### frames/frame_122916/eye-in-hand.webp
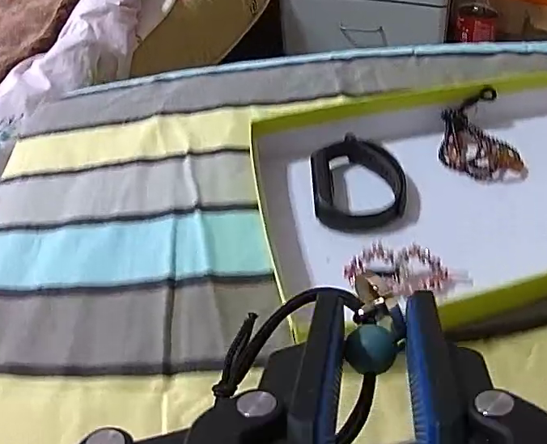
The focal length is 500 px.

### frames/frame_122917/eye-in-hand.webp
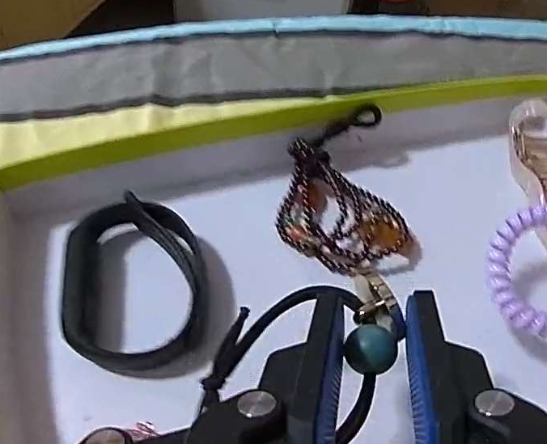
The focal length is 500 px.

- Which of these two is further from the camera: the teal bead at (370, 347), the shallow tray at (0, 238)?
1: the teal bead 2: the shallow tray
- 2: the shallow tray
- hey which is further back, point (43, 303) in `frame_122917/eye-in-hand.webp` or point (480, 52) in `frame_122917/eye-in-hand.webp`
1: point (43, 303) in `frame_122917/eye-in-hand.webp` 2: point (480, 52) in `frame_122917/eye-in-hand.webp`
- 2: point (480, 52) in `frame_122917/eye-in-hand.webp`
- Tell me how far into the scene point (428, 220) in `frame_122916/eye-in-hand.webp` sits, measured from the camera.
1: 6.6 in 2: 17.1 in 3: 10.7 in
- 3: 10.7 in
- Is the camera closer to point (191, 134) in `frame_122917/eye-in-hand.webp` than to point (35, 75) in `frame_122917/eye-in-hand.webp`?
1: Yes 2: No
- 1: Yes
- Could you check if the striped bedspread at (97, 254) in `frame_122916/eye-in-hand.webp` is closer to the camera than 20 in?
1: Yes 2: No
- 1: Yes
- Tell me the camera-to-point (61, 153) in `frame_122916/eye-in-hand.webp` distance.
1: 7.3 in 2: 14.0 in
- 2: 14.0 in
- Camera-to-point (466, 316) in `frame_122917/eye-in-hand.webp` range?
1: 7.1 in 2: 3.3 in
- 1: 7.1 in
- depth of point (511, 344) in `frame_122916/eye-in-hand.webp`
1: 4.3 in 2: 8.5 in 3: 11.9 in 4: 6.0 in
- 2: 8.5 in
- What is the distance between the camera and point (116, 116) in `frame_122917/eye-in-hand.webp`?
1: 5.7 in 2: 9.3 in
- 2: 9.3 in
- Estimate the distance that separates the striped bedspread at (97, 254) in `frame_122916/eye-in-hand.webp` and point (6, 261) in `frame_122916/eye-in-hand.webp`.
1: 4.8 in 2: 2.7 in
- 2: 2.7 in
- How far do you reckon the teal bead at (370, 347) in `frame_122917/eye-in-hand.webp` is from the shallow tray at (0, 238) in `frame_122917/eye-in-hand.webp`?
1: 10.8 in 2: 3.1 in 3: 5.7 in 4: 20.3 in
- 3: 5.7 in
